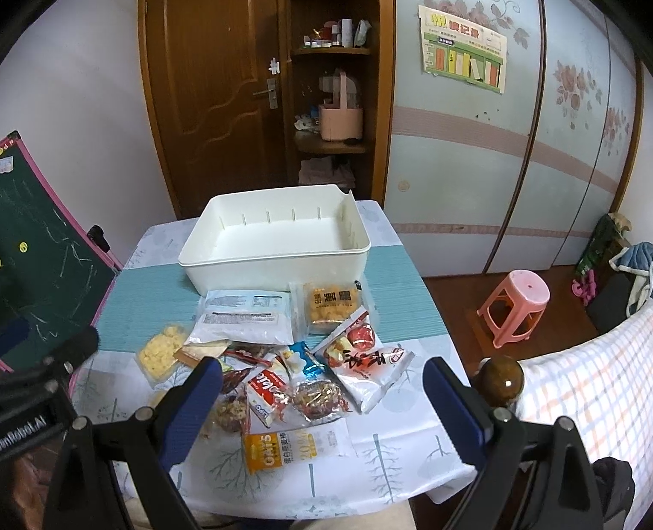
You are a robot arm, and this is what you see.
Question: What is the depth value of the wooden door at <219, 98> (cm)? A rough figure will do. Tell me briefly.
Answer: Close to 122 cm.

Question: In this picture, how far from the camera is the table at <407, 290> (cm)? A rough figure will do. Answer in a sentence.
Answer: I'd estimate 44 cm.

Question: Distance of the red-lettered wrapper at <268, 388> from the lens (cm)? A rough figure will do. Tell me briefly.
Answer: Looks like 30 cm.

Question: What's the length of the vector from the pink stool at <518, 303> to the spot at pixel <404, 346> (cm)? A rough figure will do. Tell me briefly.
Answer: About 93 cm.

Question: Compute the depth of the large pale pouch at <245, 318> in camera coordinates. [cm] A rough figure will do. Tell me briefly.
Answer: Somewhere near 34 cm.

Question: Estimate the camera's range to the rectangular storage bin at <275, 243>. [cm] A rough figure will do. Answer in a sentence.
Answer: That's 55 cm.

